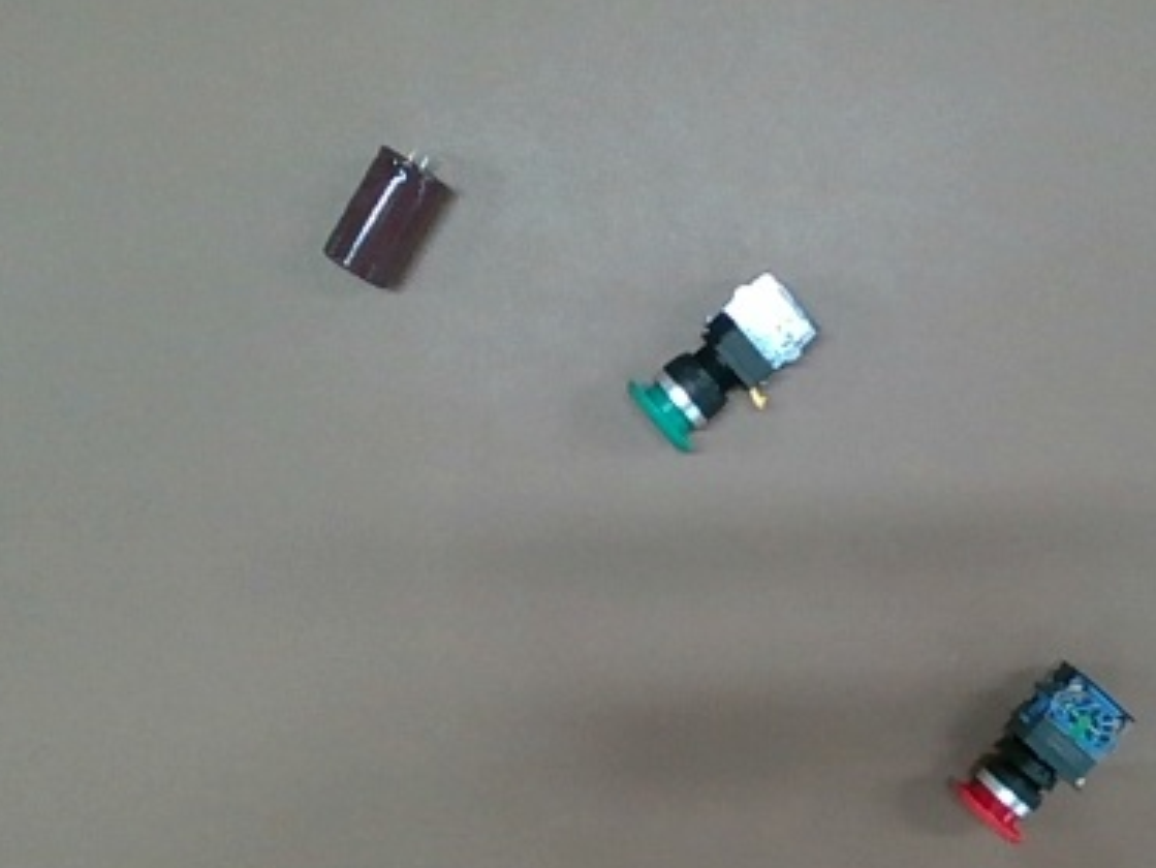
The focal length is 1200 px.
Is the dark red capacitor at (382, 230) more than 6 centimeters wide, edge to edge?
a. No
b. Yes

a. No

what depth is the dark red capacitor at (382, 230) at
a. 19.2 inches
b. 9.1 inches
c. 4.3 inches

a. 19.2 inches

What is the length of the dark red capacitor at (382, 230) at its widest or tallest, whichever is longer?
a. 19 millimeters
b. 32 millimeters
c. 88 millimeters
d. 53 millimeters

d. 53 millimeters

